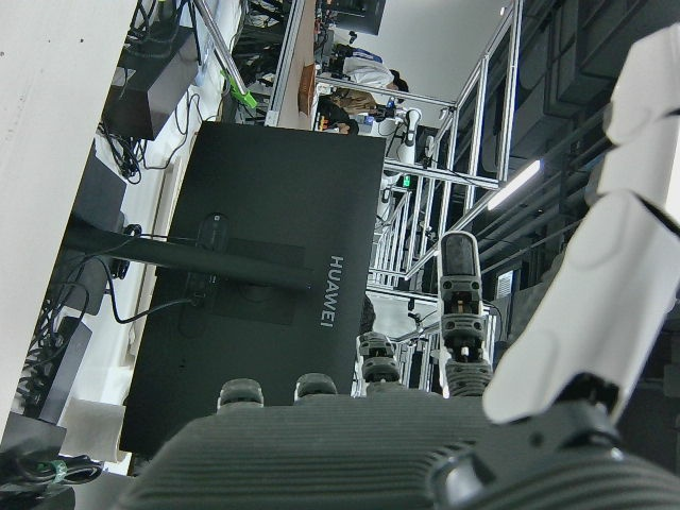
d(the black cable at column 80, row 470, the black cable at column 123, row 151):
45 centimetres
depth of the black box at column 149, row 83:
67 centimetres
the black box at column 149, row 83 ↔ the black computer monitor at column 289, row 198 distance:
25 centimetres
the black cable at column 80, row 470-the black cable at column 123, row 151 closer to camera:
The black cable at column 80, row 470
